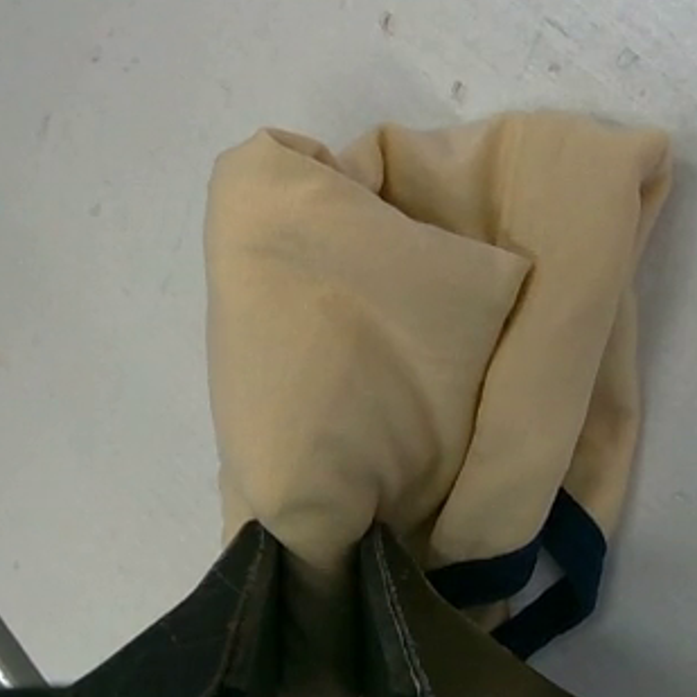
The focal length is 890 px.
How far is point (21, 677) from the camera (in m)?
0.226
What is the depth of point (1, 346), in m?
0.213
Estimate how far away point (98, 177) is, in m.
0.188
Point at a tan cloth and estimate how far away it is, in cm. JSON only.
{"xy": [425, 319], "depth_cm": 12.4}
